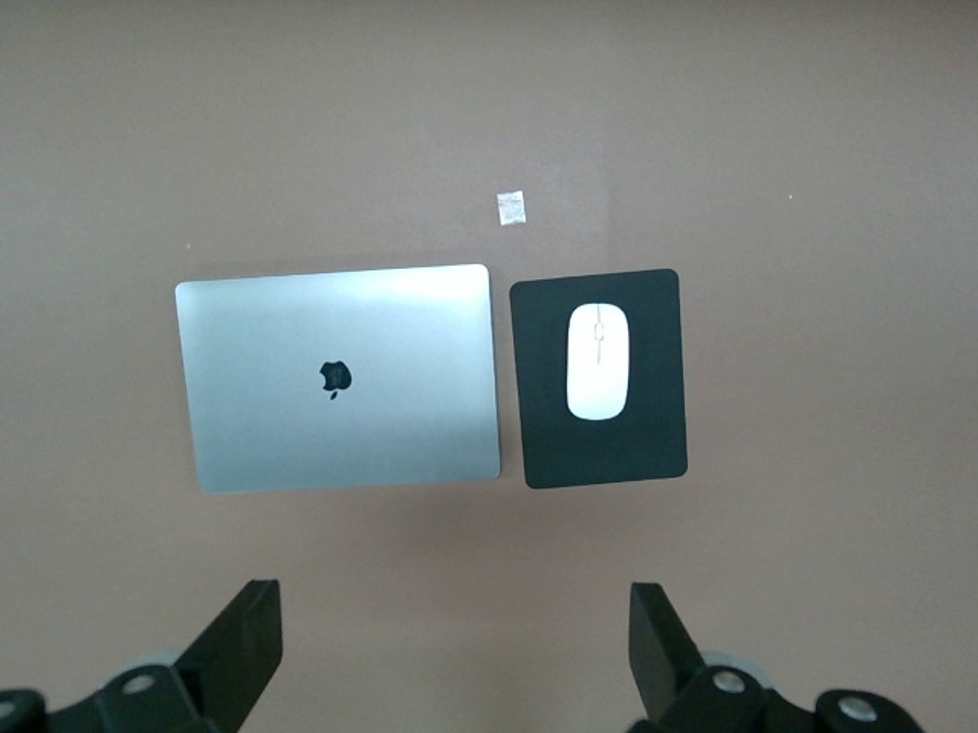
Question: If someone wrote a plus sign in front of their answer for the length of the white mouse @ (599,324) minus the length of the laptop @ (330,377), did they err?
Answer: yes

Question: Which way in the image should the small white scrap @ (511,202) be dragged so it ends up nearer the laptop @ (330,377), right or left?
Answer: left

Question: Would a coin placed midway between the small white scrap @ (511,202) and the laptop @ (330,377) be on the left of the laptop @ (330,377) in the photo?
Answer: no

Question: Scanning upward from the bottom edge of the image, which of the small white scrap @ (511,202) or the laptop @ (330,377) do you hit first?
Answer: the laptop

